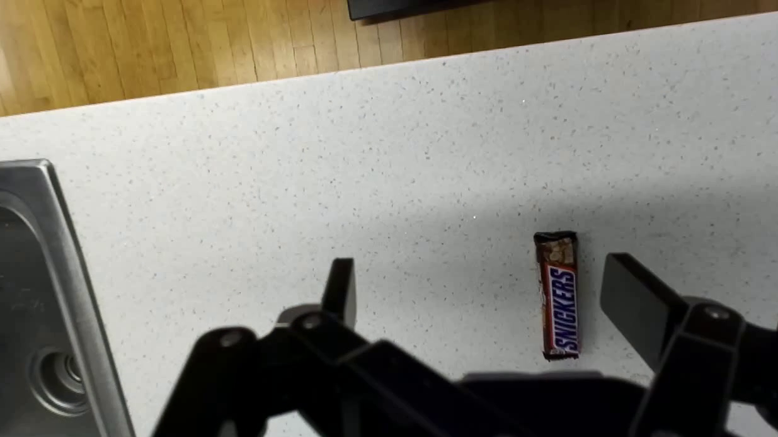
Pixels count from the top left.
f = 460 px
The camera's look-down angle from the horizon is 73 deg.
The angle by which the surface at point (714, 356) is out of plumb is 1 deg.
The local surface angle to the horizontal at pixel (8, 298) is 5 deg.
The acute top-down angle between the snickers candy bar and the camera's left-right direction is 83 deg.
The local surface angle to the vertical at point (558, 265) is 83 deg.
